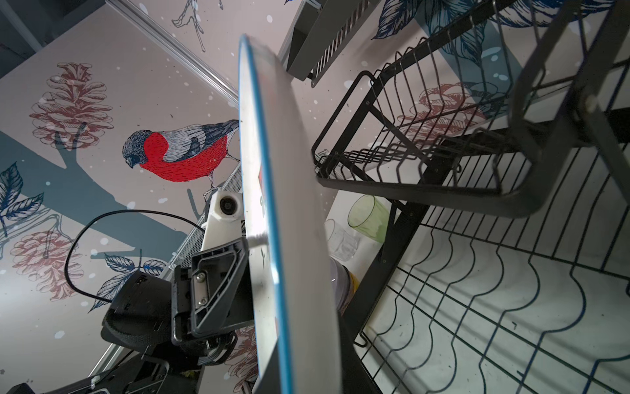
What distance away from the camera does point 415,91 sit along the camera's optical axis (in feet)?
1.715

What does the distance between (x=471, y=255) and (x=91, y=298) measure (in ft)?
2.795

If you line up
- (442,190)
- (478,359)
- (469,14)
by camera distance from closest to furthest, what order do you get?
1. (442,190)
2. (469,14)
3. (478,359)

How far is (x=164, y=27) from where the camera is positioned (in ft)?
2.310

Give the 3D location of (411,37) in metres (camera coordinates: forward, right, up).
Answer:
(0.445, 0.196, 0.295)

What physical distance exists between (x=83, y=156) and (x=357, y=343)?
811mm

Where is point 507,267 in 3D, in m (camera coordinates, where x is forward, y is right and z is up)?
(0.285, 0.250, -0.089)

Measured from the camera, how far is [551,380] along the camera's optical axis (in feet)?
0.696

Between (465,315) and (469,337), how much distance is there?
2.4 centimetres

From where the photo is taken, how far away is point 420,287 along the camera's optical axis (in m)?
0.359

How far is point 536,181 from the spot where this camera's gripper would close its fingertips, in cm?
11.3

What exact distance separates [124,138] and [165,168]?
12.9 cm

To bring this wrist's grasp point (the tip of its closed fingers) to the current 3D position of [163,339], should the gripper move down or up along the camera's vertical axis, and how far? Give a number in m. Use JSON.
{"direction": "down", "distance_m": 0.099}

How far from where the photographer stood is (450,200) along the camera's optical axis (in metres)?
0.129

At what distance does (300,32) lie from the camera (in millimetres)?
468

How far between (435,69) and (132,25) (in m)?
0.897

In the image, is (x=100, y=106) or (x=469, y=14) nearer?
(x=469, y=14)

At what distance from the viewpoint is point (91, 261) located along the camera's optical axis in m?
0.574

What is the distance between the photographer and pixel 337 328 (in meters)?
0.066

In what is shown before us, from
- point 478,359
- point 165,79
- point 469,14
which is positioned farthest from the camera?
point 165,79

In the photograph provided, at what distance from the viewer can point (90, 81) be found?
62.8 cm

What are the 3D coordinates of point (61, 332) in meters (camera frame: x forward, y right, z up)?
(0.529, -0.607, -0.312)

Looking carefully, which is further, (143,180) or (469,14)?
(143,180)

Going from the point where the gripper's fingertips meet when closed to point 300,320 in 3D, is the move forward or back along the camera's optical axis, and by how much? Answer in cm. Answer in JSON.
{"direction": "back", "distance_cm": 3.8}

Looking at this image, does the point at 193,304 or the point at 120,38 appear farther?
the point at 120,38

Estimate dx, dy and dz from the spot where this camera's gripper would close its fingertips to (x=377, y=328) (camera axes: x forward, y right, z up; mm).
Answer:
(287, 111, -167)

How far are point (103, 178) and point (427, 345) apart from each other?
2.745ft
